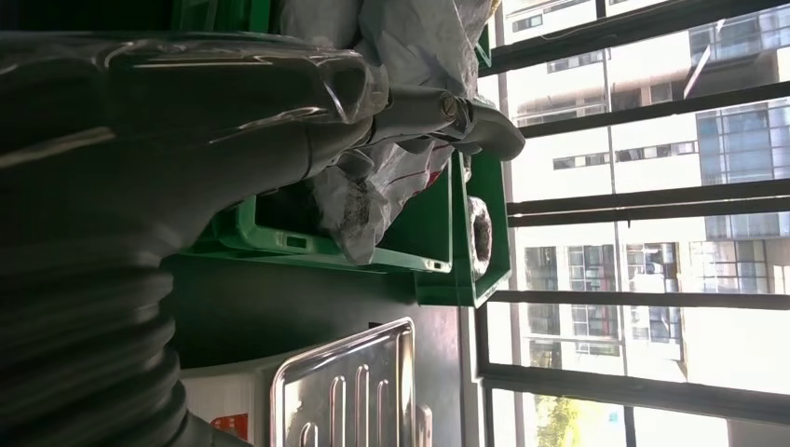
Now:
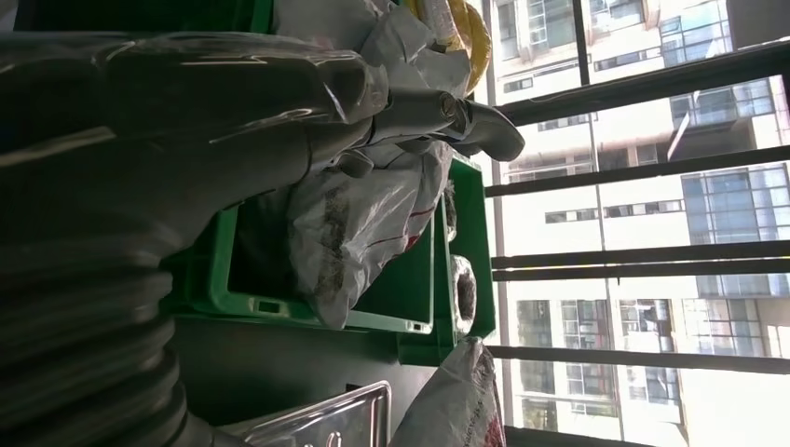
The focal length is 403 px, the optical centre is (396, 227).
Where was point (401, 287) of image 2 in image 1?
[421, 225]
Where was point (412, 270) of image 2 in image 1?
[432, 208]
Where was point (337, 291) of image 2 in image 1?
[364, 226]
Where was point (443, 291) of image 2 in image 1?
[461, 231]
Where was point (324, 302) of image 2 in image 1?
[351, 237]
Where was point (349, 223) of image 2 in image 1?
[374, 156]
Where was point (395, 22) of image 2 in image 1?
out of view
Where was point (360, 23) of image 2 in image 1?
out of view
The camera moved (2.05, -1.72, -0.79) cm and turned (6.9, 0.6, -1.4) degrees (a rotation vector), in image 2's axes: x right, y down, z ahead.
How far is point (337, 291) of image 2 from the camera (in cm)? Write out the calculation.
Same point in image 1: (364, 226)
Lens distortion: small
With the camera's turn undone = (364, 226) rotated by (-6.9, -0.6, 1.4) degrees = (359, 274)
Parallax in x = 359 - 337 = 22 px
Pixels from centre = 359 - 396 = -37 px
Depth = (focal length · move right - pixels from centre · move ahead) / parallax = (403 · 2.05 - (-37) · (-0.79)) / 22 = (826.15 - 29.23) / 22 = 796.92 / 22 = 36.2 cm
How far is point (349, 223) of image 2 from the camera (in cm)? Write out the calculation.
Same point in image 1: (374, 156)
Lens distortion: small
With the camera's turn undone = (374, 156) rotated by (-6.9, -0.6, 1.4) degrees = (371, 205)
Parallax in x = 371 - 349 = 22 px
Pixels from centre = 371 - 396 = -25 px
Depth = (focal length · move right - pixels from centre · move ahead) / parallax = (403 · 2.05 - (-25) · (-0.79)) / 22 = (826.15 - 19.75) / 22 = 806.4 / 22 = 36.7 cm
